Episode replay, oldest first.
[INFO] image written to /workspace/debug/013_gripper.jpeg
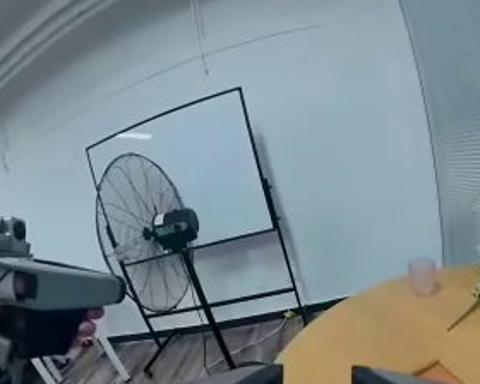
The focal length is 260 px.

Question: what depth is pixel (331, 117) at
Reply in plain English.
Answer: The distance from the camera to pixel (331, 117) is 1.84 meters.

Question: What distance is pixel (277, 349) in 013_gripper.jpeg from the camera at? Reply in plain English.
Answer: The photo places pixel (277, 349) in 013_gripper.jpeg at a depth of 1.70 meters.

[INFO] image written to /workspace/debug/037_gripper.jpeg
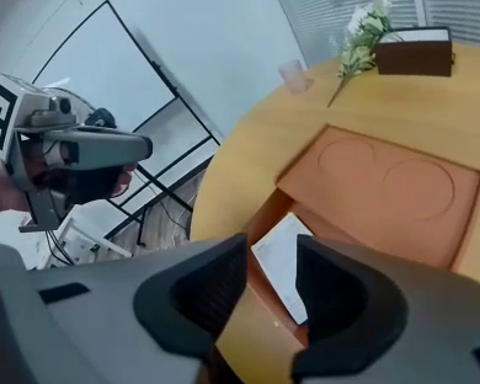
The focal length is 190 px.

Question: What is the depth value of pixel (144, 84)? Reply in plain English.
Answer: The z-distance from the camera to pixel (144, 84) is 1.27 meters.

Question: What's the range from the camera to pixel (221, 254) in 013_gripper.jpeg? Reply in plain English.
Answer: The photo places pixel (221, 254) in 013_gripper.jpeg at a depth of 2.10 meters.

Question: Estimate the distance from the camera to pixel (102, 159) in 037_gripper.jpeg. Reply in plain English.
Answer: The range from the camera to pixel (102, 159) in 037_gripper.jpeg is 0.16 meters.

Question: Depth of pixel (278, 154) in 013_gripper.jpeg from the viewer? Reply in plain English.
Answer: In camera coordinates, pixel (278, 154) in 013_gripper.jpeg has a depth of 1.98 meters.

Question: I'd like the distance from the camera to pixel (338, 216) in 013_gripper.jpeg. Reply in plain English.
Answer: By my estimate, pixel (338, 216) in 013_gripper.jpeg is 1.86 meters from the camera.

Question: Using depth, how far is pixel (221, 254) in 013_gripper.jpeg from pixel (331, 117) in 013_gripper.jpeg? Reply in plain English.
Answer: In the real scene, pixel (221, 254) in 013_gripper.jpeg and pixel (331, 117) in 013_gripper.jpeg are separated by 1.36 meters, point to point.

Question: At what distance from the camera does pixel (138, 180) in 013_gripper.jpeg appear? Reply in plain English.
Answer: Pixel (138, 180) in 013_gripper.jpeg sits 1.40 meters from the camera.

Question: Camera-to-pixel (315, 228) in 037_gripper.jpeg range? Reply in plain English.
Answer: The camera is separated from pixel (315, 228) in 037_gripper.jpeg by 0.27 meters.

